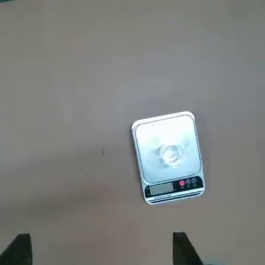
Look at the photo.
What's the depth to the scale at (x=167, y=155)?
55.3 cm, roughly.
Can you confirm the scale at (x=167, y=155) lies to the right of the end effector?
Yes
